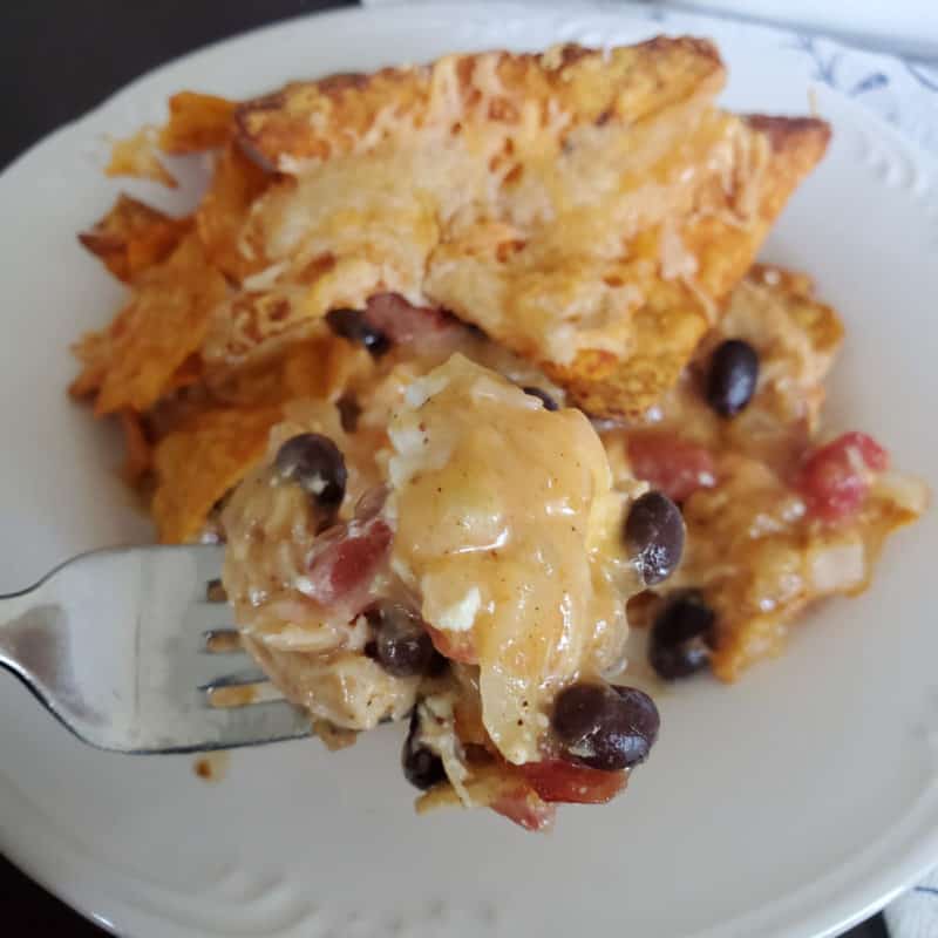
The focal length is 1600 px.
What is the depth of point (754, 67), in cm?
29.6
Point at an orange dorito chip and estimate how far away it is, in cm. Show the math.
Position in the image: (157, 330)
Edge pixels: (99, 414), (204, 252)
Apparent span = √((204 - 99)² + (414 - 252)²) = 193 px
Real span ≈ 3.0 cm
Depth = focal length · real span / apparent span = 1600 · 3.0 / 193 = 24.9 cm
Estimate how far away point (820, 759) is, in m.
0.217
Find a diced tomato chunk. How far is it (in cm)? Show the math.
Position in the image: (572, 782)
Edge pixels: (524, 775), (624, 787)
Apparent span = √((624 - 524)² + (787 - 775)²) = 101 px
Real span ≈ 1.2 cm
Depth = focal length · real span / apparent span = 1600 · 1.2 / 101 = 19.0 cm
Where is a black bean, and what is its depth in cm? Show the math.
Position in the image: (605, 725)
Edge pixels: (554, 714), (657, 735)
Apparent span = √((657 - 554)² + (735 - 714)²) = 105 px
Real span ≈ 1.2 cm
Depth = focal length · real span / apparent span = 1600 · 1.2 / 105 = 18.3 cm
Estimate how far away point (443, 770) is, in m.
0.191
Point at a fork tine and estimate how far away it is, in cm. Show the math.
Position in the image: (251, 726)
Edge pixels: (162, 749), (308, 716)
Apparent span = √((308 - 162)² + (749 - 716)²) = 150 px
Real span ≈ 1.9 cm
Depth = focal length · real span / apparent span = 1600 · 1.9 / 150 = 20.3 cm
